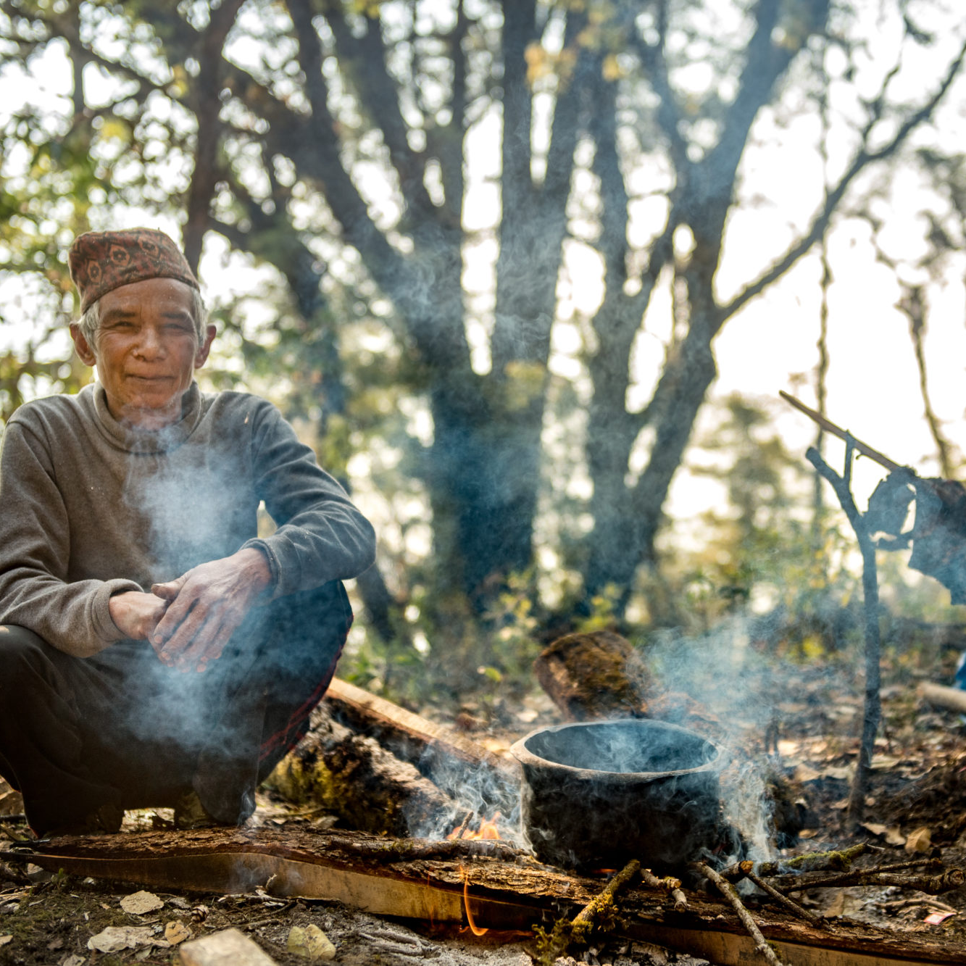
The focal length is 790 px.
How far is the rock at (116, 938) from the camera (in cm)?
198.1
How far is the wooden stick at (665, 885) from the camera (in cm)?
214.3
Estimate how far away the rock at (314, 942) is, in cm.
195.4
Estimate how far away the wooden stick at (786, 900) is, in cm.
218.4
